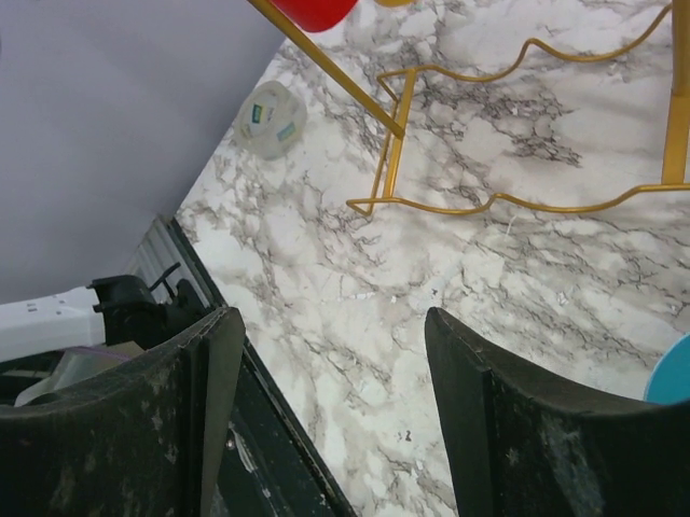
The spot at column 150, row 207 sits 31 inches from the camera.
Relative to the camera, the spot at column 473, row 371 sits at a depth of 3 inches.
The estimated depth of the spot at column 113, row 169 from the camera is 28 inches.
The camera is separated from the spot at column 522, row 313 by 14 inches.
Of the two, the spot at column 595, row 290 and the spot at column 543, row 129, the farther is the spot at column 543, row 129.
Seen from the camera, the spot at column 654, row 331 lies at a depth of 12 inches.
